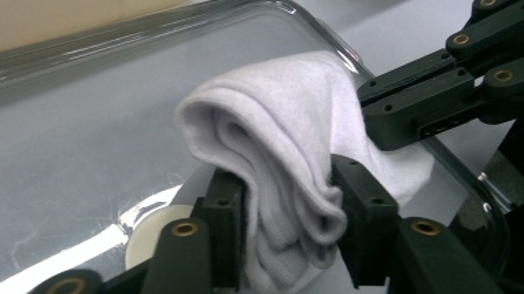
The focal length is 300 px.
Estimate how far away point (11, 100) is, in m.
0.114
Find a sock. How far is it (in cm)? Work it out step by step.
Position in the image: (288, 138)
Opposite edges: (220, 75), (346, 227)
Size in pixels = sqrt((346 - 220)^2 + (227 - 75)^2) = 197 px
True size: about 5.0 cm
Depth = focal length * true size / size in pixels = 300 * 5.0 / 197 = 7.6 cm
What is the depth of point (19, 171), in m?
0.104
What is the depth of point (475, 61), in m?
0.114
